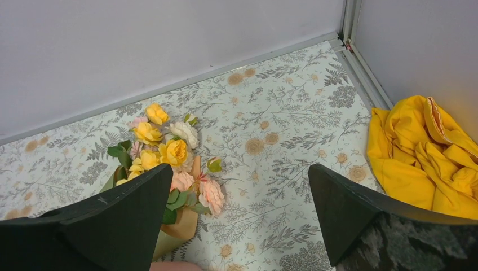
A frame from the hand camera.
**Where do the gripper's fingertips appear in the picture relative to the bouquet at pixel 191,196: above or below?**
In the picture, the gripper's fingertips are above the bouquet at pixel 191,196.

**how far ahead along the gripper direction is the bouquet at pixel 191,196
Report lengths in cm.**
The axial distance from the jaws to the bouquet at pixel 191,196 is 11.9 centimetres.

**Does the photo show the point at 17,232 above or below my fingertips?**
The point at 17,232 appears below the fingertips in the photo.

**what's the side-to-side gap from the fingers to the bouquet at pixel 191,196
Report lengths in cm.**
The side-to-side move that centers the gripper on the bouquet at pixel 191,196 is 8.8 centimetres left.

